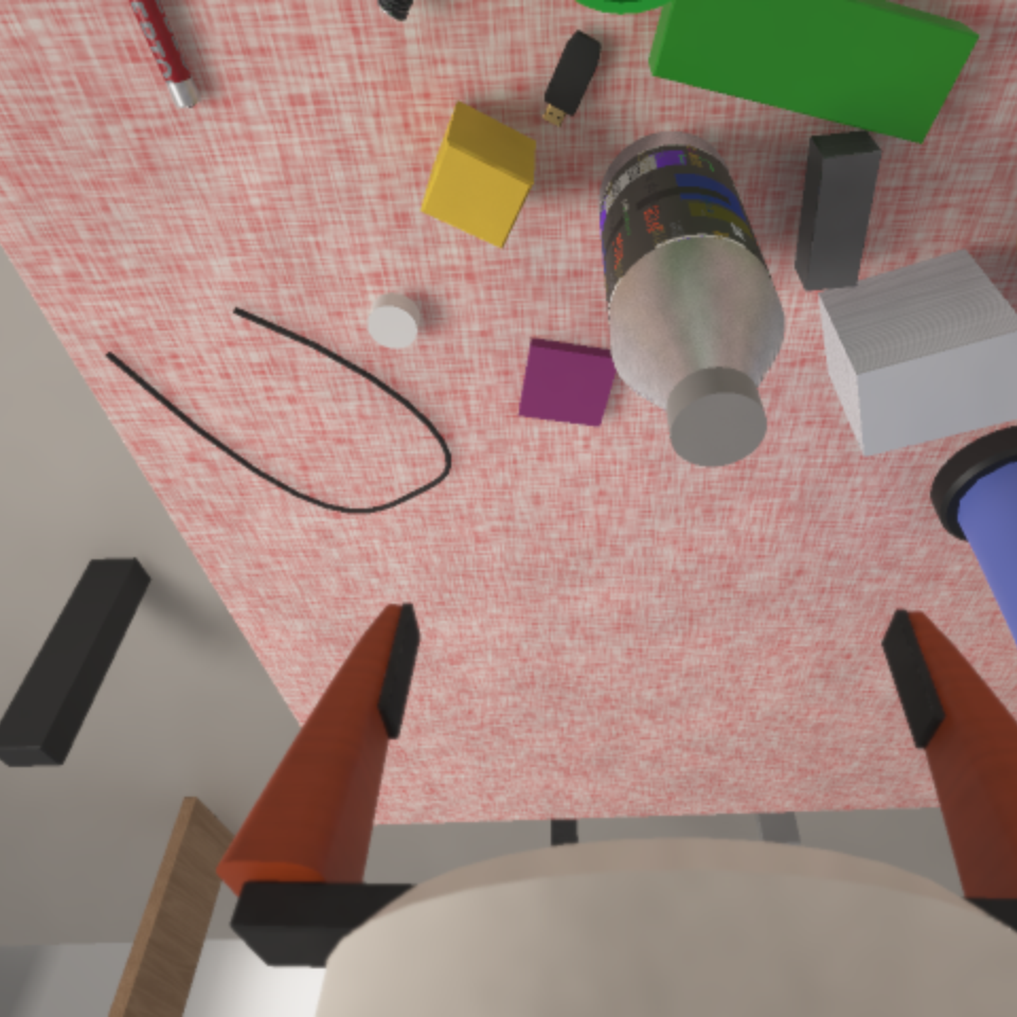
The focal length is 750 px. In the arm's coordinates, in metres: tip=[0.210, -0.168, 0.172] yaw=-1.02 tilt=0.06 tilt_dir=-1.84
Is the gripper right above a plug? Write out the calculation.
Plug: at (571, 77)
Where the gripper would land: (596, 112)
Gap right in the image ≈ -0.010 m
Gap up in the image ≈ 0.016 m
Image right, in the arm's axes = (cos(yaw), sin(yaw)) = (cos(-1.02), sin(-1.02)) = (0.523, -0.852)
Image up, in the arm's axes = (-sin(yaw), cos(yaw)) = (0.852, 0.523)
Move = gap right * image right + gap up * image up = -0.010 * (0.523, -0.852) + 0.016 * (0.852, 0.523) = (0.008, 0.017) m
Goal = tip + move = (0.210, -0.168) + (0.008, 0.017) = (0.218, -0.151) m
Length of the move = sqrt(0.008^2 + 0.017^2) = 0.019 m
Lined up (within 0.02 m)? 0.019 < 0.02, so yes
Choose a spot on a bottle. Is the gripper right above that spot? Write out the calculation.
Bottle: at (689, 295)
Where the gripper would land: (596, 112)
Gap right in the image ≈ 0.026 m
Gap up in the image ≈ -0.015 m
Image right, in the arm's axes = (cos(yaw), sin(yaw)) = (cos(-1.02), sin(-1.02)) = (0.523, -0.852)
Image up, in the arm's axes = (-sin(yaw), cos(yaw)) = (0.852, 0.523)
Move = gap right * image right + gap up * image up = 0.026 * (0.523, -0.852) + (-0.015) * (0.852, 0.523) = (0.001, -0.030) m
Goal = tip + move = (0.210, -0.168) + (0.001, -0.030) = (0.211, -0.198) m
Length of the move = sqrt(0.001^2 + (-0.030)^2) = 0.030 m
Lined up (within 0.02 m)? 0.030 >= 0.02, so no
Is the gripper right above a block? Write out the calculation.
Block: at (479, 176)
Where the gripper would land: (596, 112)
Gap right in the image ≈ -0.047 m
Gap up in the image ≈ -0.008 m
Image right, in the arm's axes = (cos(yaw), sin(yaw)) = (cos(-1.02), sin(-1.02)) = (0.523, -0.852)
Image up, in the arm's axes = (-sin(yaw), cos(yaw)) = (0.852, 0.523)
Move = gap right * image right + gap up * image up = -0.047 * (0.523, -0.852) + (-0.008) * (0.852, 0.523) = (-0.031, 0.036) m
Goal = tip + move = (0.210, -0.168) + (-0.031, 0.036) = (0.179, -0.132) m
Length of the move = sqrt((-0.031)^2 + 0.036^2) = 0.048 m
Lined up (within 0.02 m)? 0.048 >= 0.02, so no
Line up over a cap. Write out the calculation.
Cap: at (393, 320)
Where the gripper would land: (596, 112)
Gap right in the image ≈ -0.100 m
Gap up in the image ≈ -0.091 m
Image right, in the arm's axes = (cos(yaw), sin(yaw)) = (cos(-1.02), sin(-1.02)) = (0.523, -0.852)
Image up, in the arm's axes = (-sin(yaw), cos(yaw)) = (0.852, 0.523)
Move = gap right * image right + gap up * image up = -0.100 * (0.523, -0.852) + (-0.091) * (0.852, 0.523) = (-0.130, 0.038) m
Goal = tip + move = (0.210, -0.168) + (-0.130, 0.038) = (0.080, -0.130) m
Length of the move = sqrt((-0.130)^2 + 0.038^2) = 0.135 m
Lined up already (within 0.02 m)? 0.135 >= 0.02, so no
